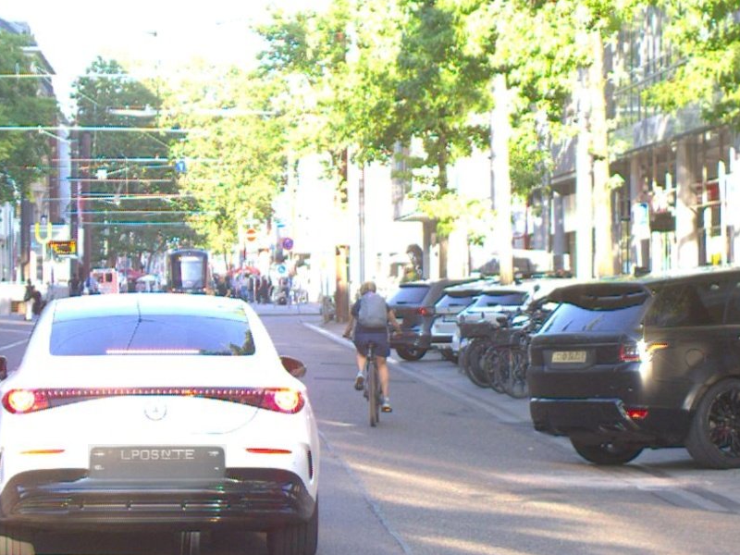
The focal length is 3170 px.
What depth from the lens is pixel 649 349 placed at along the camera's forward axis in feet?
88.1

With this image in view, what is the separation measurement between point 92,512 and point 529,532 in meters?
4.50

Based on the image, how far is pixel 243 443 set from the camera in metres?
16.3

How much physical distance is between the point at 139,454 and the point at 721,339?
11.7 metres

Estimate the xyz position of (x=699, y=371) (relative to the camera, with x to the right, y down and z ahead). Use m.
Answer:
(2.79, 0.79, 27.02)

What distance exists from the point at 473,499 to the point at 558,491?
155 cm

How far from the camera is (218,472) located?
1643cm

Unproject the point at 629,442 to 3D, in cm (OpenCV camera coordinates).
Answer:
(222, 141, 2733)

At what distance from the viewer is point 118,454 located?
16224mm

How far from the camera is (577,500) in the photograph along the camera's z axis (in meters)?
23.3

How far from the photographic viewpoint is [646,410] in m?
26.8

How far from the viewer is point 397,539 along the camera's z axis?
19166 mm

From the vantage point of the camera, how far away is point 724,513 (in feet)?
73.5

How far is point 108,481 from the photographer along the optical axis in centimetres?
1615

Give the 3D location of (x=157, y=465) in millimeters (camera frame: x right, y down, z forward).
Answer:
(-1091, 963, 16279)
